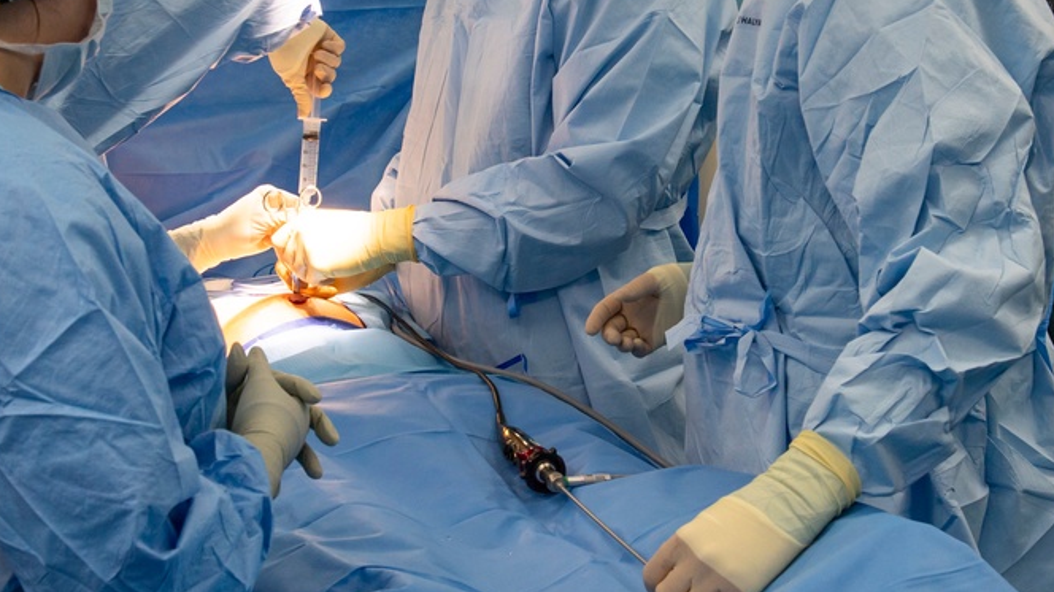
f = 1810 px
what is distance of the green surgical glove @ (754, 530) to the camera
I'd say 1.50 metres.

Tell me the distance between the green surgical glove @ (754, 530) and the black cable @ (489, 370).
It comes to 0.67 metres.

how far between the spot at pixel (991, 26) and the spot at pixel (391, 27)
~1.10 metres

Under 1 metre from the camera, the black cable?
no

Tell me the depth offset from the spot at pixel (991, 26) to the spot at pixel (391, 27).
Estimated 0.97 metres.

How far is the spot at pixel (823, 294) to the spot at pixel (1005, 299)?
roughly 0.23 metres

distance from camera to the spot at pixel (1005, 299)?
1.57 metres.

distance from camera to the spot at pixel (823, 294)?
It's 1.79 metres away.

